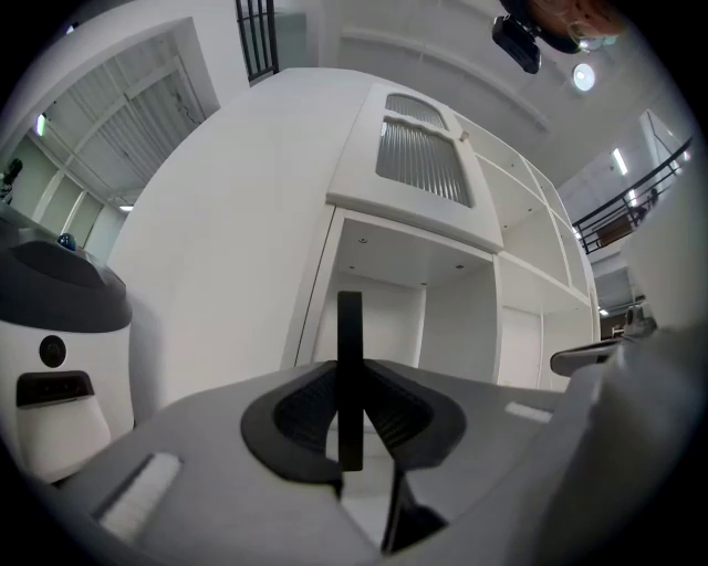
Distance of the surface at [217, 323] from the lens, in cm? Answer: 36.1 cm
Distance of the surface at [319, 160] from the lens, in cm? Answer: 54.5 cm
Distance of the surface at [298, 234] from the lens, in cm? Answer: 44.9 cm
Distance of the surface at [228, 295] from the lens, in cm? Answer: 38.2 cm
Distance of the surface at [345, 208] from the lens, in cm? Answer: 21.5 cm
